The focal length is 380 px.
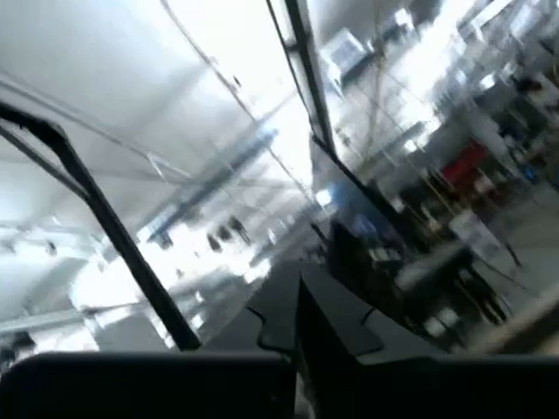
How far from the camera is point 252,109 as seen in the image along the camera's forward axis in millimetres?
3653

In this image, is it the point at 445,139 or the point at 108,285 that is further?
the point at 445,139

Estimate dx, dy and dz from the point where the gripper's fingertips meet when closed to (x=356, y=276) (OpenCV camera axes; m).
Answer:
(0.125, 0.094, 0.536)

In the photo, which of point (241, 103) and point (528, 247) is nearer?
point (241, 103)

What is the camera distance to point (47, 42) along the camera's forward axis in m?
1.895

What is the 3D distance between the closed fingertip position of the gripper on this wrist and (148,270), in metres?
0.801

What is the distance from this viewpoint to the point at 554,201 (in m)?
4.744

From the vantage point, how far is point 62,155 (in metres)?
0.828

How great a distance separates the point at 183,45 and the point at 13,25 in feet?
3.336

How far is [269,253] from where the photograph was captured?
535.6 centimetres

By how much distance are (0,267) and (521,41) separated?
20.196ft

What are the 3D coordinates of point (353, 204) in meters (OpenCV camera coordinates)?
(0.244, -0.017, 1.271)

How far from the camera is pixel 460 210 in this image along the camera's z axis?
5.129 meters

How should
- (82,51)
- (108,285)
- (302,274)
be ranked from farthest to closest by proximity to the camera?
1. (108,285)
2. (82,51)
3. (302,274)

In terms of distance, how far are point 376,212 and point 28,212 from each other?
2680 mm

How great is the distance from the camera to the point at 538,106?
4.731 m

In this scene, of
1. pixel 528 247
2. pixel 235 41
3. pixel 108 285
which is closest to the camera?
pixel 235 41

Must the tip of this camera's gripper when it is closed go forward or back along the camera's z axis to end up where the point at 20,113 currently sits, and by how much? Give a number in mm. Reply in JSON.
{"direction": "forward", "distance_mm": 645}

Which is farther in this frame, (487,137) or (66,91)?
(487,137)

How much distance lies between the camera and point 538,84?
464.2 centimetres

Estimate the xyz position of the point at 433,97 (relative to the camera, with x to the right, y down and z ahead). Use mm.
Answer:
(2076, -1516, 5195)

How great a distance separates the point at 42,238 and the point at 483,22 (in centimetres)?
533.5

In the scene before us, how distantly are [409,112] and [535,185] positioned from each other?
5.959 ft

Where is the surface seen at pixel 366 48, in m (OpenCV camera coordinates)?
(0.879, -1.643, 3.894)

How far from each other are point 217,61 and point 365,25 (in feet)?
5.718

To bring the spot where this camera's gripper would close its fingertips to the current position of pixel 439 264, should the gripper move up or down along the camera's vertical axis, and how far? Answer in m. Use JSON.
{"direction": "down", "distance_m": 0.156}

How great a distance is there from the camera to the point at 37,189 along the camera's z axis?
2600 millimetres
